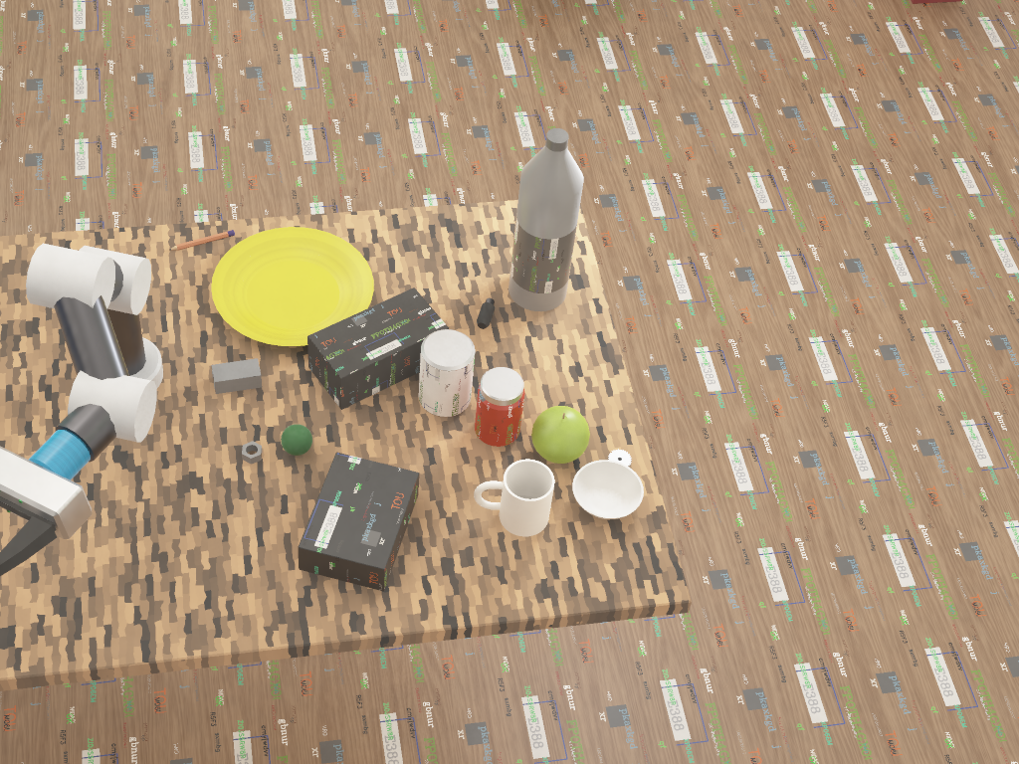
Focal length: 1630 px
The ball seen at (297, 440) lies at a distance from the bottle seen at (545, 226) of about 46 cm.
The ball seen at (297, 440) sits 220 cm from the camera.
In the depth comparison of pixel (73, 415) and the box seen at (372, 347), the closer one is pixel (73, 415).
The distance between the lens and the bottle seen at (545, 226) is 229 cm.
Between the box seen at (372, 347) and the mug seen at (521, 497), the distance is 33 cm.
